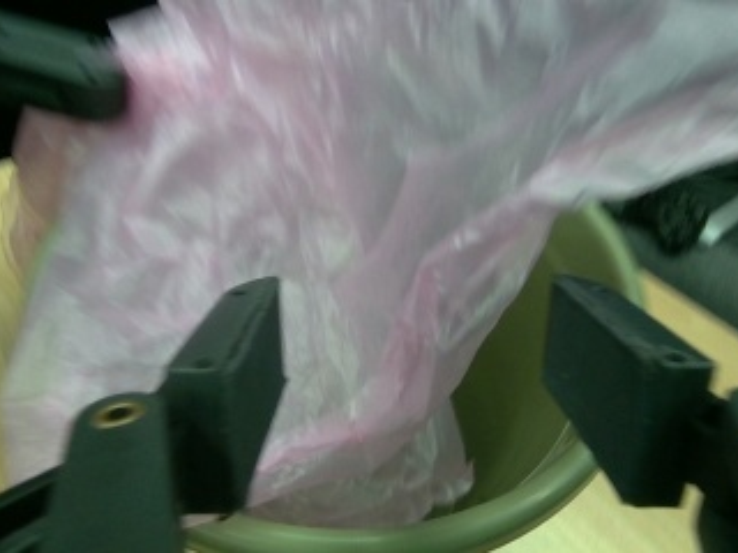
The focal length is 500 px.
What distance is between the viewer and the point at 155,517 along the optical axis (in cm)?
4.8

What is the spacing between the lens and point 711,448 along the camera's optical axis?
6.7cm

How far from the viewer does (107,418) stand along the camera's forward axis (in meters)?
0.063

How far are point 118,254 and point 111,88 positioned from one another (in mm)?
56

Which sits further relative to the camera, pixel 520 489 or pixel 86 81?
pixel 86 81

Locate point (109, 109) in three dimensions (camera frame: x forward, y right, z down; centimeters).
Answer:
(17.1, -8.8, -5.7)

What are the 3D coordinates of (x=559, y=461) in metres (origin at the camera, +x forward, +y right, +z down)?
(0.135, 0.052, 0.051)

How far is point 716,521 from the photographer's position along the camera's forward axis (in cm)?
6.5

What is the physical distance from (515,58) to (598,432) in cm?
10.8

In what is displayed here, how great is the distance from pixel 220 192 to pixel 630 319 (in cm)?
14.4

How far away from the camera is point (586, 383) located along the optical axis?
0.282 ft

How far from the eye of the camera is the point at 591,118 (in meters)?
0.127

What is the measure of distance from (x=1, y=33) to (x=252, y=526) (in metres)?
0.166

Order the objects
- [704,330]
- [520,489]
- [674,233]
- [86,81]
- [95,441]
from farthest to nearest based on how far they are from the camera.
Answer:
[674,233] → [704,330] → [86,81] → [520,489] → [95,441]

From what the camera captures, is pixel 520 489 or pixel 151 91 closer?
pixel 520 489

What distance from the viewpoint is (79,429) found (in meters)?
0.061

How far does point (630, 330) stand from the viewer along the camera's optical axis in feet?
0.255
